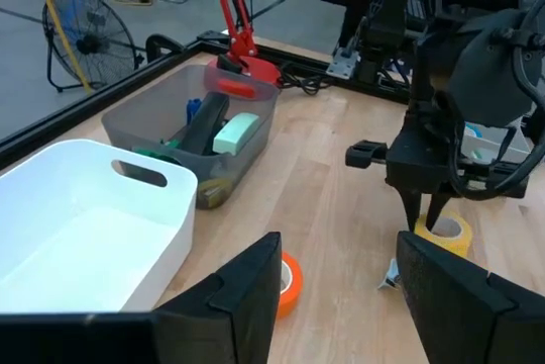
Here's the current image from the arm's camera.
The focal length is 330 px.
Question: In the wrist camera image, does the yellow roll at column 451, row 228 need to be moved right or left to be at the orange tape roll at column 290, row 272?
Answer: left

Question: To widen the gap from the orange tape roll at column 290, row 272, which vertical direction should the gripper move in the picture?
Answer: up

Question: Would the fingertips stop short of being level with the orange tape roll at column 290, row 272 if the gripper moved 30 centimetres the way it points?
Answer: nope

